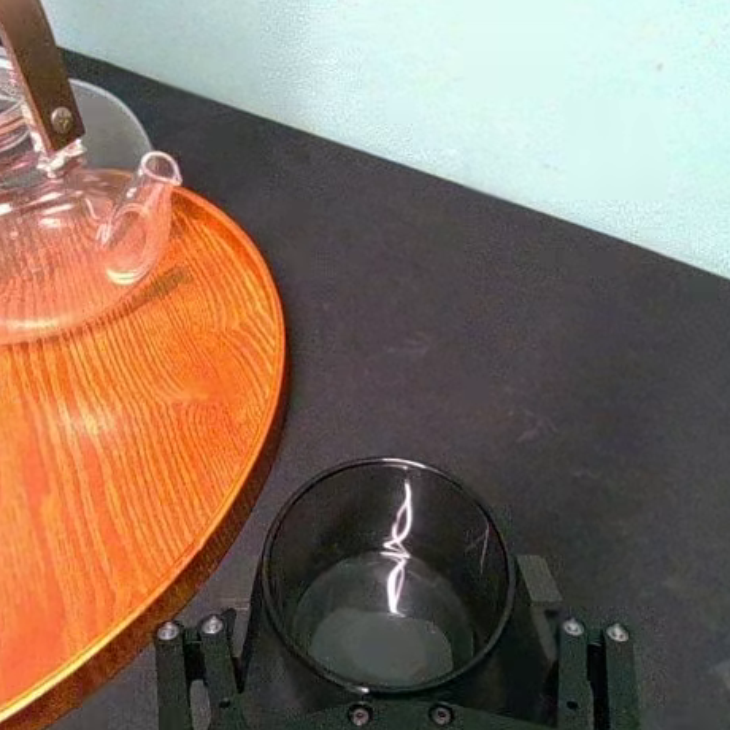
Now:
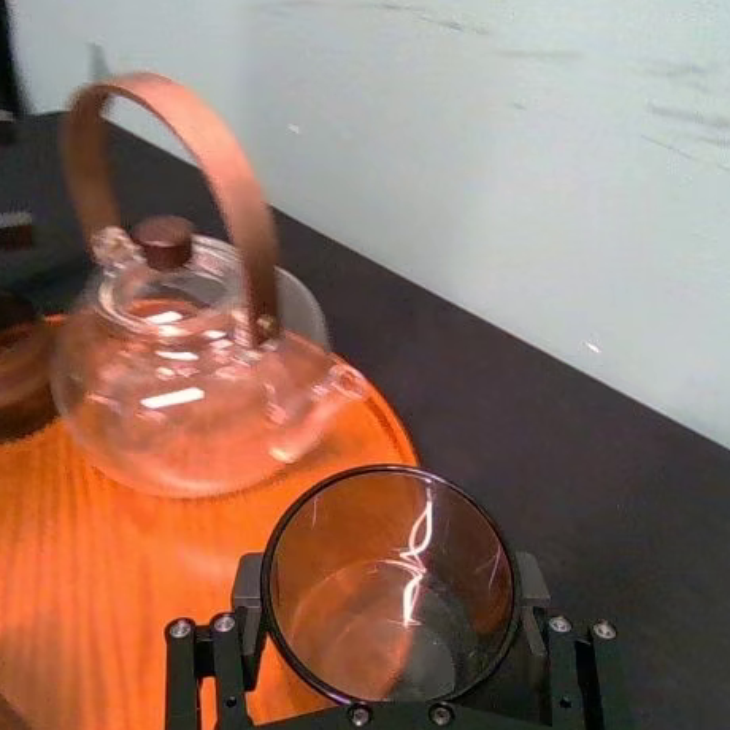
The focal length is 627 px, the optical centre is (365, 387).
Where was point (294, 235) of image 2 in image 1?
[127, 83]
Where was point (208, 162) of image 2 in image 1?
out of view
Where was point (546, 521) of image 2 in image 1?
[409, 318]
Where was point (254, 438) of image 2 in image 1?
[83, 263]
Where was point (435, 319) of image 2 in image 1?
[287, 149]
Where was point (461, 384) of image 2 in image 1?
[317, 206]
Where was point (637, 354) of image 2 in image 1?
[489, 151]
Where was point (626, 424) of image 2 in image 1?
[485, 224]
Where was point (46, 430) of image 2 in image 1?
out of view
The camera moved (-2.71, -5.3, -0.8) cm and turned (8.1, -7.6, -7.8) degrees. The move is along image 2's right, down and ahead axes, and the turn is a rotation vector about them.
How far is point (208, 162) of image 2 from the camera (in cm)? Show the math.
In image 1: out of view, so can't triangulate
Estimated depth ~ 22.7 cm
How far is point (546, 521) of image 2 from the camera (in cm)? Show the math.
In image 1: (409, 318)
Lens distortion: small
Without the rotation = (409, 318) rotated by (-8.1, 7.6, 7.8) degrees = (496, 419)
Shift in y = 419 - 521 = -102 px
Pixels from centre = 419 - 387 = 32 px
Depth = (focal length * move down - pixels from centre * move ahead) / shift = (627 * (-5.3) - 32 * (-0.8)) / (-102) = (-3323.1 - (-25.6)) / (-102) = -3297.5 / (-102) = 32.3 cm
